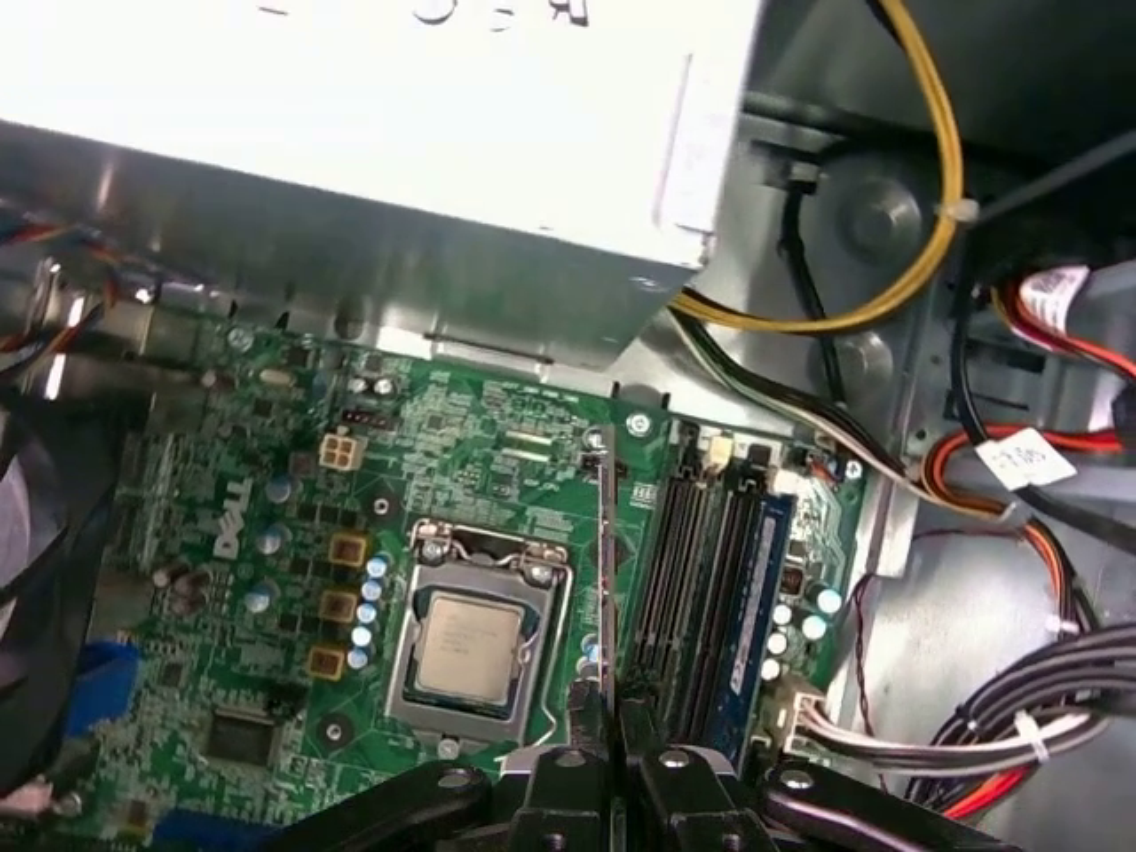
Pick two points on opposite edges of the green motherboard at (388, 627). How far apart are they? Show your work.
Real size: about 18.8 cm
Edge pixels: (148, 583), (755, 695)
Size in pixels = sqrt((755 - 148)^2 + (695 - 583)^2) = 617 px
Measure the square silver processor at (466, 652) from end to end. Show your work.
Real size: about 3.2 cm
Edge pixels: (459, 697), (476, 599)
Size in pixels = sqrt((476 - 459)^2 + (697 - 599)^2) = 99 px
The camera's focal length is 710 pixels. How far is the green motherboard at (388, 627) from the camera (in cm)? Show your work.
Distance from the camera = focal length * real size / size in pixels = 710 * 18.8 / 617 = 21.6 cm
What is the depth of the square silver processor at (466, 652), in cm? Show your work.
Distance from the camera = focal length * real size / size in pixels = 710 * 3.2 / 99 = 22.9 cm
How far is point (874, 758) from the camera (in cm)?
19.3
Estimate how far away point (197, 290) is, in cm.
23.6
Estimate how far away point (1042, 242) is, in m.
0.178
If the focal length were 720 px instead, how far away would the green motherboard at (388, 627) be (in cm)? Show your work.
Distance from the camera = focal length * real size / size in pixels = 720 * 18.8 / 617 = 21.9 cm
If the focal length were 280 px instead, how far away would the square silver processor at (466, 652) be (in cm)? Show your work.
Distance from the camera = focal length * real size / size in pixels = 280 * 3.2 / 99 = 9.1 cm
